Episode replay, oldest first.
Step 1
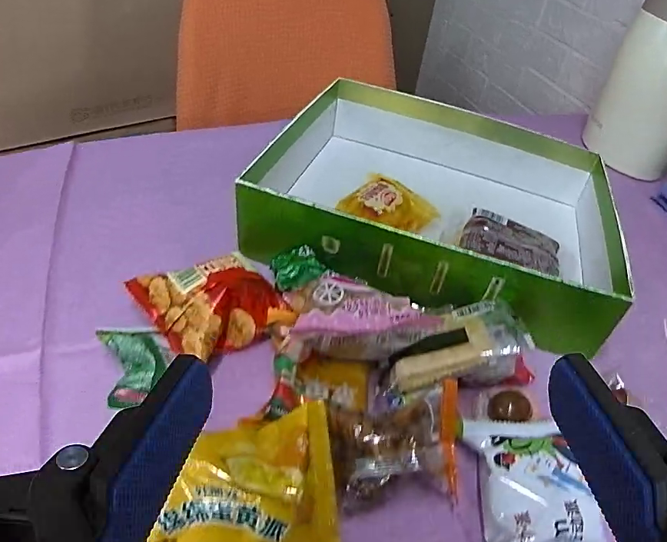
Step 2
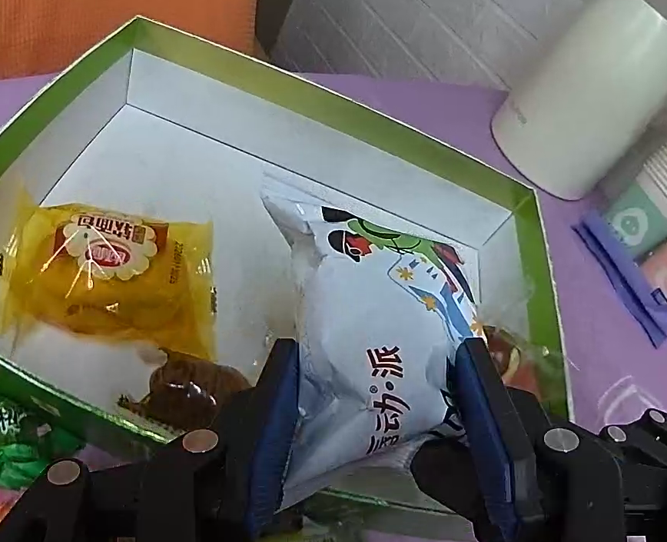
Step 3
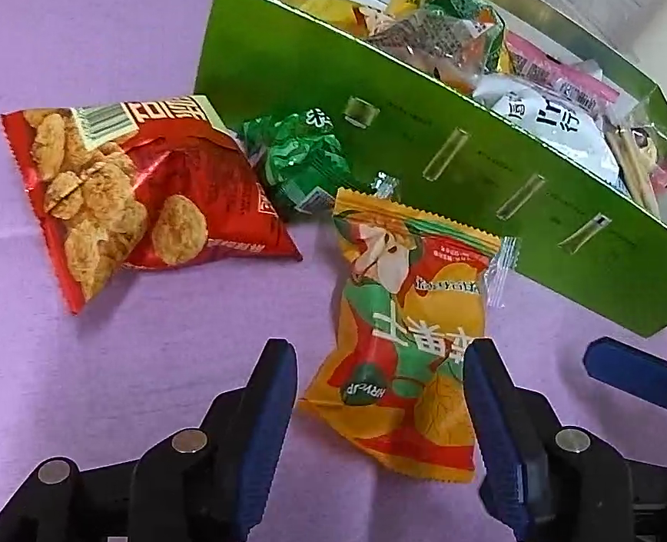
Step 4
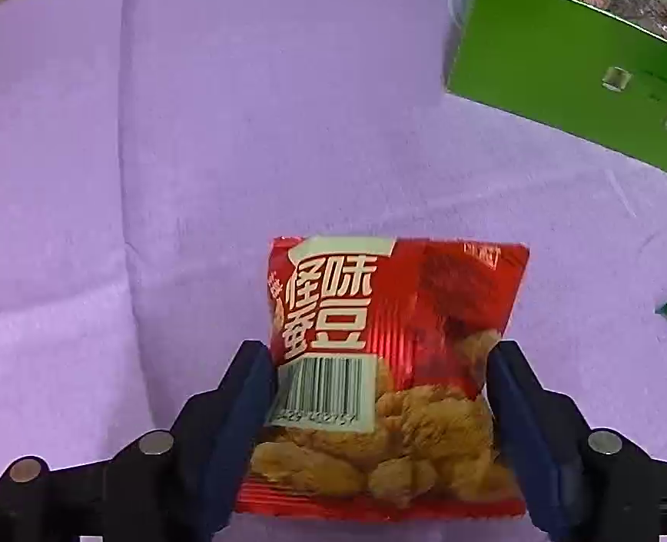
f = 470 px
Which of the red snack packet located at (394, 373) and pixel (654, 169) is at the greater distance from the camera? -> pixel (654, 169)
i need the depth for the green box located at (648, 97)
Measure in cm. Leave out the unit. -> 16.7
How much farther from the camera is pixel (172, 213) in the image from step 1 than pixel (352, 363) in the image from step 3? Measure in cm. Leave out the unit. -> 23.0
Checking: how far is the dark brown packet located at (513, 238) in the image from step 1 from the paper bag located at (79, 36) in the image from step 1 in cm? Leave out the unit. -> 72.3
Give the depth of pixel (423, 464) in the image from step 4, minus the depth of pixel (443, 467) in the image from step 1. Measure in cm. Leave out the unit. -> -12.2
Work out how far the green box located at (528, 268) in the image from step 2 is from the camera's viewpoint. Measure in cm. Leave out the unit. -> 25.6
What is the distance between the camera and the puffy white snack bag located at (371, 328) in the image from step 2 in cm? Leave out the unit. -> 11.8
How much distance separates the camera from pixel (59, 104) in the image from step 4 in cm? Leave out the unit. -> 19.3
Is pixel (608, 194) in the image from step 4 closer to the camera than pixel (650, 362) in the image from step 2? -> yes
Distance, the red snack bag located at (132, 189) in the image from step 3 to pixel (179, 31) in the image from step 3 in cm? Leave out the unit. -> 15.2
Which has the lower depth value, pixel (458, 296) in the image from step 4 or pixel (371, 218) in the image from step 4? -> pixel (458, 296) in the image from step 4
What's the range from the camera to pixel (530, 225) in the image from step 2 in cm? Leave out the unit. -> 26.9
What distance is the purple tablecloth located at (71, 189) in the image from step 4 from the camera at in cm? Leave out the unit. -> 17.0
